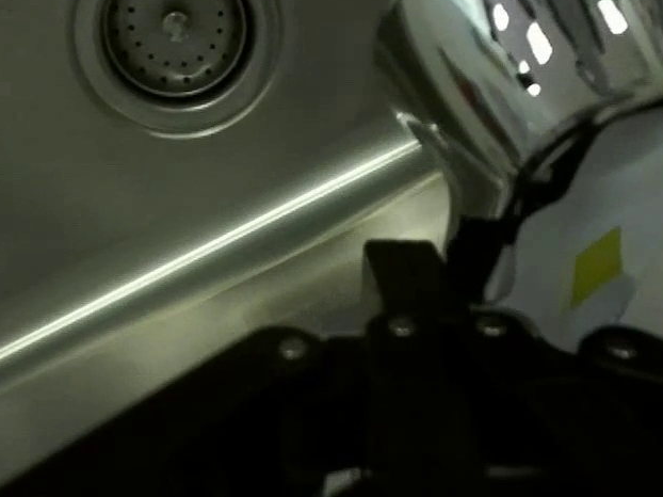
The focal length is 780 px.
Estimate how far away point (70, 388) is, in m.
0.45
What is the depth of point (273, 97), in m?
0.45
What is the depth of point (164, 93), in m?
0.44
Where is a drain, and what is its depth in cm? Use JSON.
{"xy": [173, 31], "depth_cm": 42.9}
